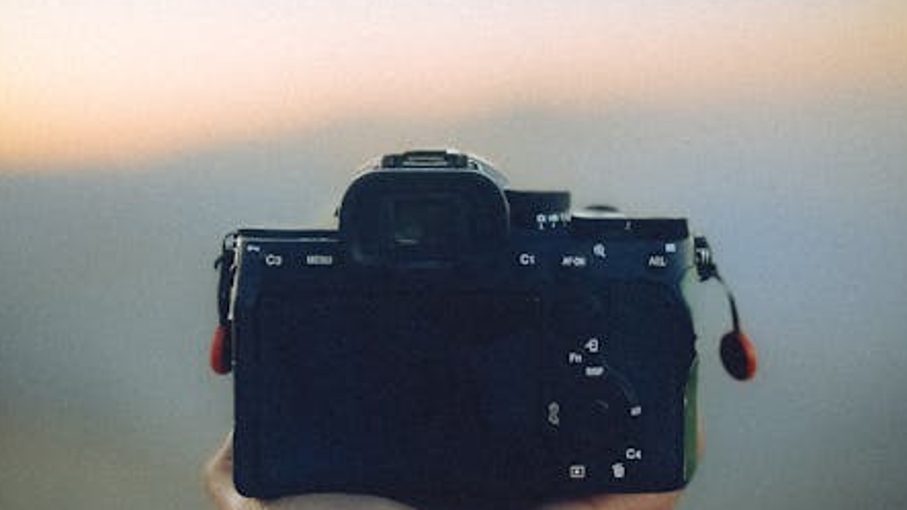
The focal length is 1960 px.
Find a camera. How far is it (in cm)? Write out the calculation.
Location: (463, 343)
Endpoints: (213, 347), (750, 347)
Span in the image = 750 - 213 = 537 px
Real span ≈ 14.8 cm
Depth = focal length × real span / span in the image = 1960 × 14.8 / 537 = 54.0 cm
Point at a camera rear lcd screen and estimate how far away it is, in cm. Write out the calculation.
Location: (400, 392)
Endpoints: (256, 402), (539, 386)
Span in the image = √((539 - 256)² + (402 - 386)²) = 283 px
Real span ≈ 7.8 cm
Depth = focal length × real span / span in the image = 1960 × 7.8 / 283 = 54.0 cm
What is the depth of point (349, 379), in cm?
53.9
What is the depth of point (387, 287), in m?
0.535
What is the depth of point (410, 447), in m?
0.542
